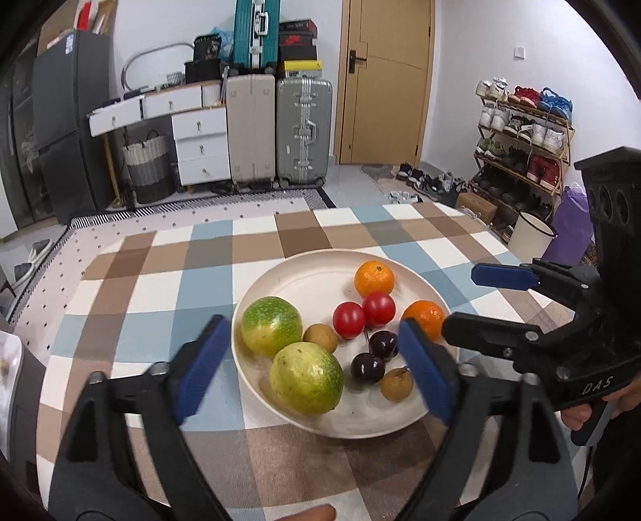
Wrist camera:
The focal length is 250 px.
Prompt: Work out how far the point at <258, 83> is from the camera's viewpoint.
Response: Roughly 145.7 centimetres

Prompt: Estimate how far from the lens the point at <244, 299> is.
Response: Roughly 24.2 centimetres

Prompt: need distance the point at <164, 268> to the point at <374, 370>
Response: Roughly 31.0 centimetres

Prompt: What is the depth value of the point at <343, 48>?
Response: Roughly 182.6 centimetres

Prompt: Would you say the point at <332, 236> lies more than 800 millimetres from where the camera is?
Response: No

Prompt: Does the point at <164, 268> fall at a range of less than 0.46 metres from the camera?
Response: Yes

